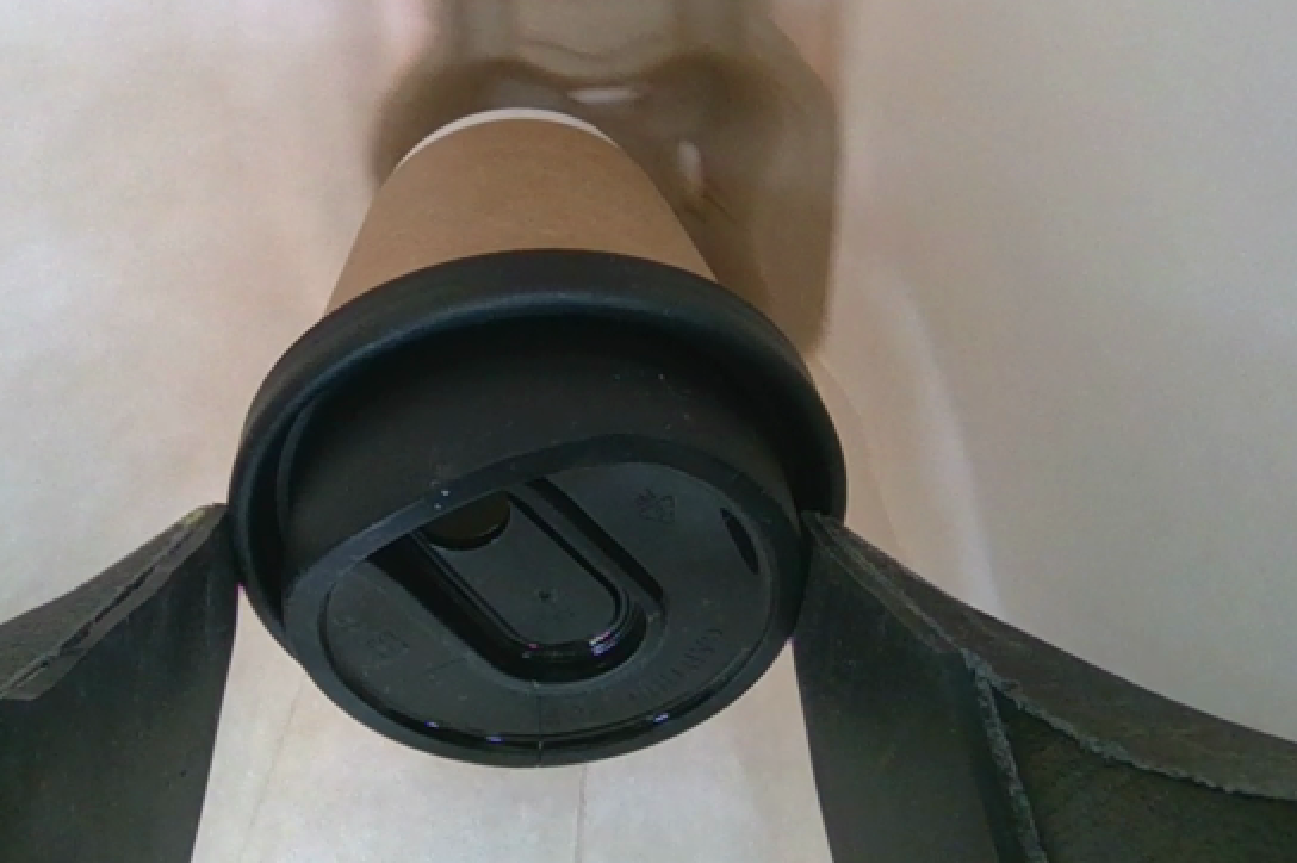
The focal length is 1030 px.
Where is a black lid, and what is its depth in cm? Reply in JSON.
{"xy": [542, 456], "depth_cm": 11.3}
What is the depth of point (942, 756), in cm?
9.1
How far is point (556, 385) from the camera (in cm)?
11.8
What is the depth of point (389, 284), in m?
0.129
